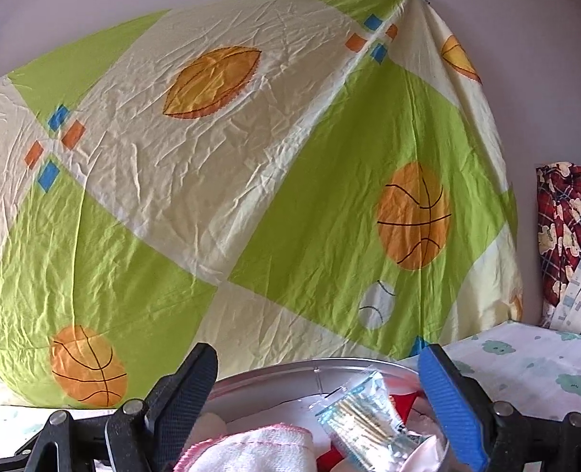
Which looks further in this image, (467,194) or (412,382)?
(467,194)

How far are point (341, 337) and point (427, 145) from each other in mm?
340

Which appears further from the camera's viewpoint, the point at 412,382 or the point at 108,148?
the point at 108,148

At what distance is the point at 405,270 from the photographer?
415mm

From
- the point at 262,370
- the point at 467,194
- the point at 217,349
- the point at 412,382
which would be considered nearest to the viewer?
the point at 412,382

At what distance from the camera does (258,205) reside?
14.71 inches

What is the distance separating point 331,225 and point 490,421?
369 millimetres

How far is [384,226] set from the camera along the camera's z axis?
41.8 centimetres

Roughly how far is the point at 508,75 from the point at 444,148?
376mm

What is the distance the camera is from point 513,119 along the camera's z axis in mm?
481

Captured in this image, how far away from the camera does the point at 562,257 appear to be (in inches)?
16.34

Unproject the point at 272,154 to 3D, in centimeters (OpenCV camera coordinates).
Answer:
(-2.5, -11.2, 39.0)

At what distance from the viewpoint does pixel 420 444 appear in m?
0.15

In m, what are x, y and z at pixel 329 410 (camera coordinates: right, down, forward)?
(0.033, 0.157, 0.228)

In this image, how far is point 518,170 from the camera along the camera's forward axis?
1.565 ft

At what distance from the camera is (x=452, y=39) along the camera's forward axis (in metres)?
0.45

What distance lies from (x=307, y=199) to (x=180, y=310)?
0.23 m

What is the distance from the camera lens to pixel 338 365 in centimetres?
32.2

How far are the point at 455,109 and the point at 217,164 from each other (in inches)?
16.30

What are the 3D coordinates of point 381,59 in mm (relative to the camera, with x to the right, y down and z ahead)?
(147, -312, 423)

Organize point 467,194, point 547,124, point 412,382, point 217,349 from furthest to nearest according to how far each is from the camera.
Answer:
point 547,124 > point 467,194 > point 217,349 > point 412,382

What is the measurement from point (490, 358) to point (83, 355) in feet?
1.98
